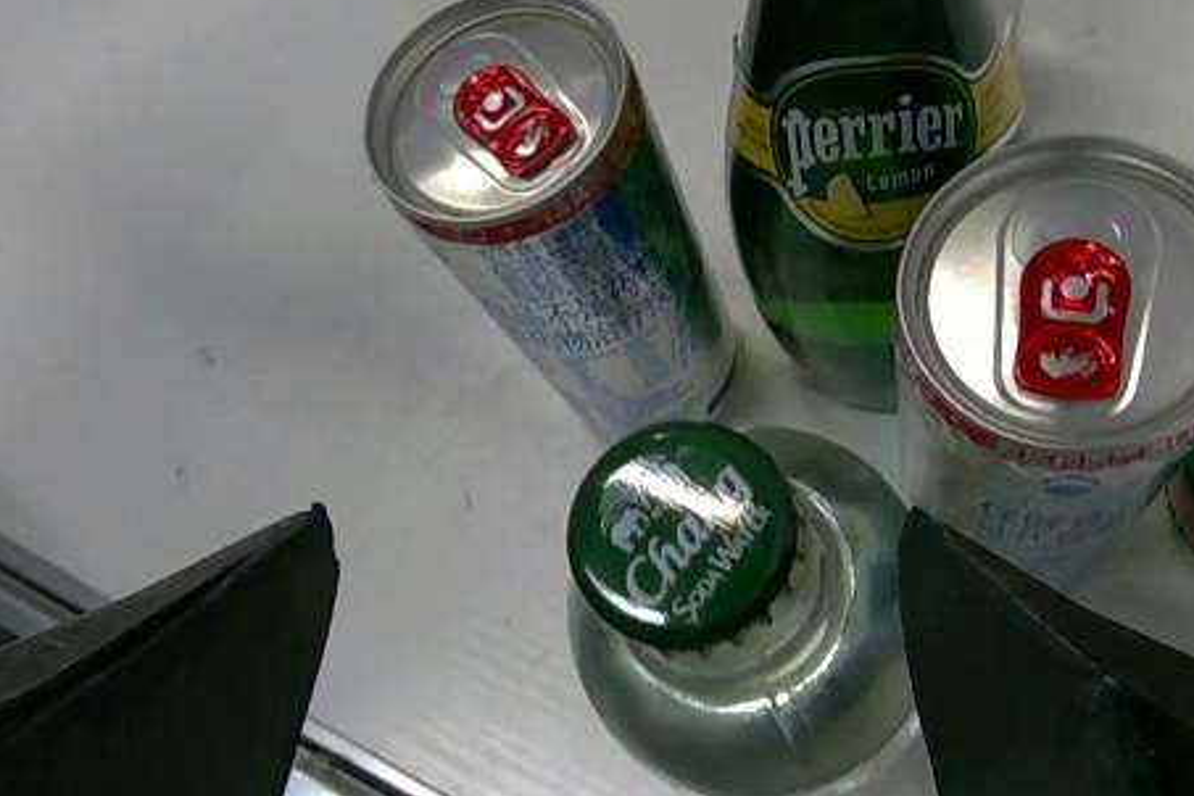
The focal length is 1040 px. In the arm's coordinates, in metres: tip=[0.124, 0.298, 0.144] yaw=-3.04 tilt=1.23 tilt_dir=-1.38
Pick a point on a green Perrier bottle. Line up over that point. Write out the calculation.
Green Perrier bottle: at (852, 106)
Going straight down, the gripper lands at: (771, 655)
Offset right in the picture ≈ 0.038 m
Offset up in the picture ≈ 0.076 m
Picture right, in the arm's axes = (cos(yaw), sin(yaw)) = (cos(-3.04), sin(-3.04)) = (-0.995, -0.101)
Picture up, in the arm's axes = (-sin(yaw), cos(yaw)) = (0.101, -0.995)
Move = offset right × picture right + offset up × picture up = 0.038 × (-0.995, -0.101) + 0.076 × (0.101, -0.995) = (-0.030, -0.079) m
Target = tip + move = (0.124, 0.298) + (-0.030, -0.079) = (0.094, 0.219) m
Length of the move = √((-0.030)² + (-0.079)²) = 0.085 m
Lined up already (within 0.02 m)? 0.085 ≥ 0.02, so no
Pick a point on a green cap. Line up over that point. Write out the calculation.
Green cap: at (694, 541)
Going straight down, the gripper lands at: (771, 655)
Offset right in the picture ≈ 0.018 m (as if seen from straight overhead; perspective puts the point's pixel left of the landing spot)
Offset up in the picture ≈ -0.007 m (as if seen from straight overhead; perspective puts the point's pixel above the landing spot)
Picture right, in the arm's axes = (cos(yaw), sin(yaw)) = (cos(-3.04), sin(-3.04)) = (-0.995, -0.101)
Picture up, in the arm's axes = (-sin(yaw), cos(yaw)) = (0.101, -0.995)
Move = offset right × picture right + offset up × picture up = 0.018 × (-0.995, -0.101) + (-0.007) × (0.101, -0.995) = (-0.019, 0.005) m
Target = tip + move = (0.124, 0.298) + (-0.019, 0.005) = (0.105, 0.303) m
Length of the move = √((-0.019)² + 0.005²) = 0.01965 m
Lined up already (within 0.02 m)? 0.01965 < 0.02, so yes
